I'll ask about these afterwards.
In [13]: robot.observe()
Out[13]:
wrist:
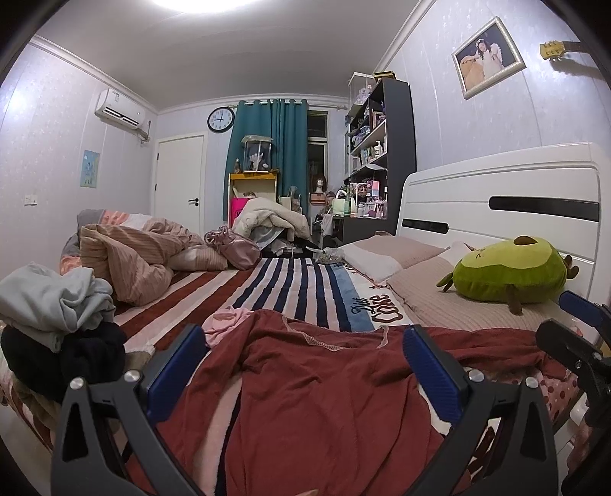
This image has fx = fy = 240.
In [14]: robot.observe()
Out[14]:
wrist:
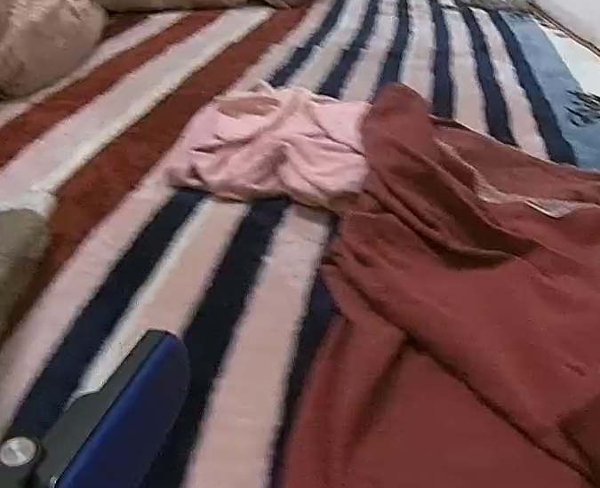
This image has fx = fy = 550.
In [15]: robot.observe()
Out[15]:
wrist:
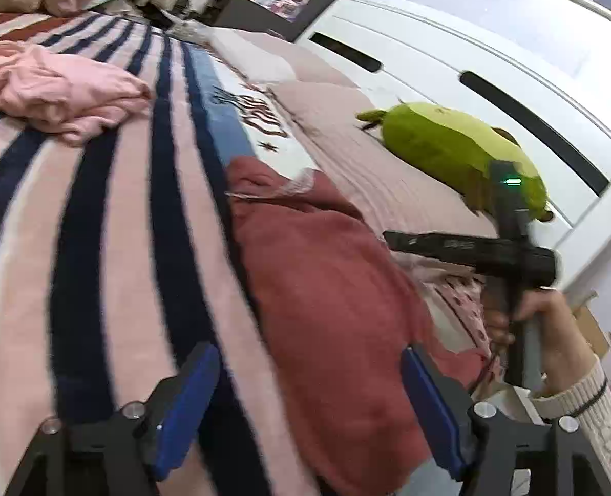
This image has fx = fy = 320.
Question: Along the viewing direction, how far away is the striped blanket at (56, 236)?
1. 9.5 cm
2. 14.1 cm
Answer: 2. 14.1 cm

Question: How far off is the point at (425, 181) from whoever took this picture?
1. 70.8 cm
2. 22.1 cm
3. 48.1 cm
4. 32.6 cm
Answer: 3. 48.1 cm

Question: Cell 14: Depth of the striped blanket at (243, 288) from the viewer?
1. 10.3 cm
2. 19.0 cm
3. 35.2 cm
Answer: 3. 35.2 cm

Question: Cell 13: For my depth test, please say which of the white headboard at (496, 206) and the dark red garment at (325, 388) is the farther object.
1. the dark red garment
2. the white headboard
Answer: 2. the white headboard

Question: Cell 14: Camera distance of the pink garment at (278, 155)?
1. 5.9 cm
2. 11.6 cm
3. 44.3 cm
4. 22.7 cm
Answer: 3. 44.3 cm

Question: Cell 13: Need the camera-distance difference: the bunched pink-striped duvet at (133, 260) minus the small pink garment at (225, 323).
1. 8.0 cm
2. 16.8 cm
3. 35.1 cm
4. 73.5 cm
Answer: 1. 8.0 cm

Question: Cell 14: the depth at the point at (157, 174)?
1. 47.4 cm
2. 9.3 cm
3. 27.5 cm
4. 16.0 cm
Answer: 1. 47.4 cm

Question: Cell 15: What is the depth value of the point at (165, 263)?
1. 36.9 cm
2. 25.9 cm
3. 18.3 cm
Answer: 3. 18.3 cm

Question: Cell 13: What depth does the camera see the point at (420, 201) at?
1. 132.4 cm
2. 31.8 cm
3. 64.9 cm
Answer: 1. 132.4 cm

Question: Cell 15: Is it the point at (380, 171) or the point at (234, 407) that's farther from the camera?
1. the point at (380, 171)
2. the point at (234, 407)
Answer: 1. the point at (380, 171)

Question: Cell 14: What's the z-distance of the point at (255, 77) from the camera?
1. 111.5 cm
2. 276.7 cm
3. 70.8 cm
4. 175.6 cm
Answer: 3. 70.8 cm

